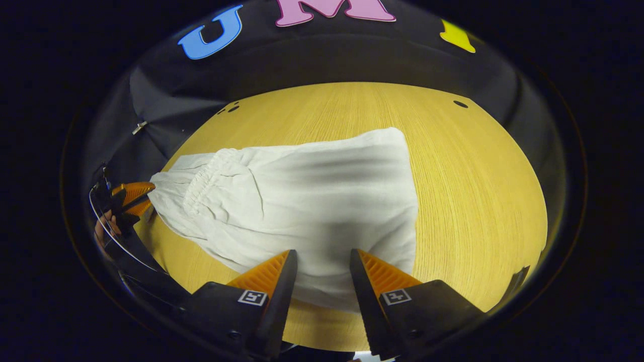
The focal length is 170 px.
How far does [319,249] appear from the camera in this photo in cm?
15.3

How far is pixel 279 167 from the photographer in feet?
0.735

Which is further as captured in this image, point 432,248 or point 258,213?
point 258,213

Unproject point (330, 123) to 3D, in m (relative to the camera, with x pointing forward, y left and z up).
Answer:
(0.310, -0.016, 0.143)

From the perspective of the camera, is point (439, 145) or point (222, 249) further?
point (439, 145)

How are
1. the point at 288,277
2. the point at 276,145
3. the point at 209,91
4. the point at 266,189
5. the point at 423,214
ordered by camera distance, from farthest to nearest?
the point at 209,91
the point at 276,145
the point at 266,189
the point at 423,214
the point at 288,277

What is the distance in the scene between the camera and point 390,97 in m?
0.360

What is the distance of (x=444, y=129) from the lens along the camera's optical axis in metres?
0.243

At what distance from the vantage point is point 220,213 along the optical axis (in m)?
0.196

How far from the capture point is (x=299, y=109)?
38.6 cm

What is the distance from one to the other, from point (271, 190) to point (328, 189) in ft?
0.251

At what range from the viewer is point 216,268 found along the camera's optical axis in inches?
6.17

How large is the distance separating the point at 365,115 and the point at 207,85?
745 mm

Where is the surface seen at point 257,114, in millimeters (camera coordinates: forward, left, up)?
(429, 204, 248)

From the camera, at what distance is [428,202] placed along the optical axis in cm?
16.6

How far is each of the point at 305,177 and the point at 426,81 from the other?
0.613 metres

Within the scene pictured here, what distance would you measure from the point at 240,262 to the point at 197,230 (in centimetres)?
10.5

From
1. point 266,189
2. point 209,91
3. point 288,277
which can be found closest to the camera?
point 288,277

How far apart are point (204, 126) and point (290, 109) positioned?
0.475 meters

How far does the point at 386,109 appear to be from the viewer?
0.317 meters

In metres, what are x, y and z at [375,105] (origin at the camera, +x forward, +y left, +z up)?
(0.335, -0.128, 0.220)

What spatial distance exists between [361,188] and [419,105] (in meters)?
0.345

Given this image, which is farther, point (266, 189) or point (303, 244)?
point (266, 189)
